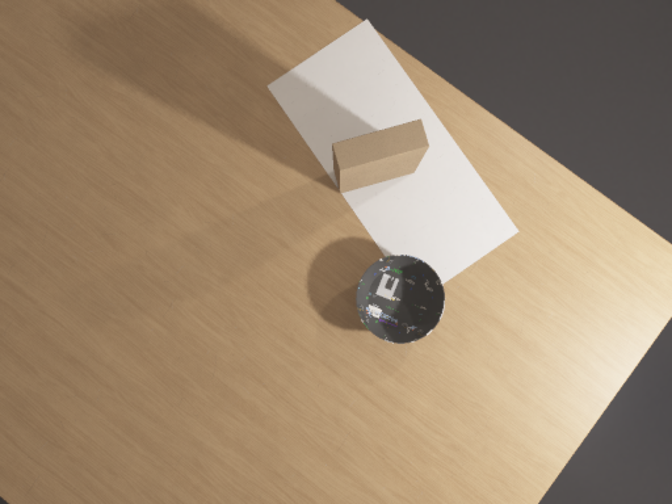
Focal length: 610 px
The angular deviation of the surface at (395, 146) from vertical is 89 deg.
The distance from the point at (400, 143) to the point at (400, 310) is 0.30 meters.
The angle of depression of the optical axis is 86 deg.
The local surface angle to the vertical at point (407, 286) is 90 deg.
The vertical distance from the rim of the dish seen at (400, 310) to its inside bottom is 0.04 meters.
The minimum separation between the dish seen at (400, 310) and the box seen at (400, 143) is 0.13 meters.
